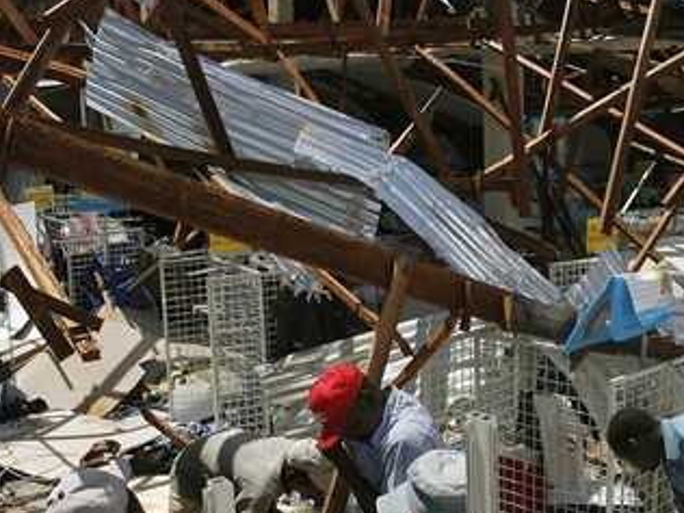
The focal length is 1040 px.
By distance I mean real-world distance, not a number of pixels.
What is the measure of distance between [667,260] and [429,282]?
3.31 m

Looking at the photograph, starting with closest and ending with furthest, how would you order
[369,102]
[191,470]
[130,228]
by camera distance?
1. [191,470]
2. [130,228]
3. [369,102]

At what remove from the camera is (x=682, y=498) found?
468 cm

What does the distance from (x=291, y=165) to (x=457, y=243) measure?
3.09 feet

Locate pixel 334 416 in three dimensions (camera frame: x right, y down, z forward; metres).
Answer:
(-0.03, 0.69, 4.42)

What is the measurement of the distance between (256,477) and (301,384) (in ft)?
5.02

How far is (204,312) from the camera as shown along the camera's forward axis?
8313 mm

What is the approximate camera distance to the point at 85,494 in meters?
2.97

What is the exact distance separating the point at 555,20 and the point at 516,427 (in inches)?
259

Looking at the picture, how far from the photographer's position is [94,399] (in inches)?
386

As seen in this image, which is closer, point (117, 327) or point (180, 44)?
point (180, 44)

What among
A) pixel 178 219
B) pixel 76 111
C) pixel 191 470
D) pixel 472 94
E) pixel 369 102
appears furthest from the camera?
pixel 76 111

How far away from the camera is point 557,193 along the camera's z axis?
32.9 ft

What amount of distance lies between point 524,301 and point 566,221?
500 cm

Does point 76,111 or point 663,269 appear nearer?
point 663,269

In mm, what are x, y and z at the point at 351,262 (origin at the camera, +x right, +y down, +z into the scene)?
(51, 33, 4810)

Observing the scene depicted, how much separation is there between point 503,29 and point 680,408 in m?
2.49

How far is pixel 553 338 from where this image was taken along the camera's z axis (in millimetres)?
5211

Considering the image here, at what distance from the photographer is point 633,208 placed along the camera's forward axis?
11.3m

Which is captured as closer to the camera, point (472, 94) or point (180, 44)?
point (180, 44)

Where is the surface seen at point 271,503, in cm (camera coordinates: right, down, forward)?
(-34, 121, 506)

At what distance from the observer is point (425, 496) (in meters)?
3.18

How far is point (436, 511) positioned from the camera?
3145 mm
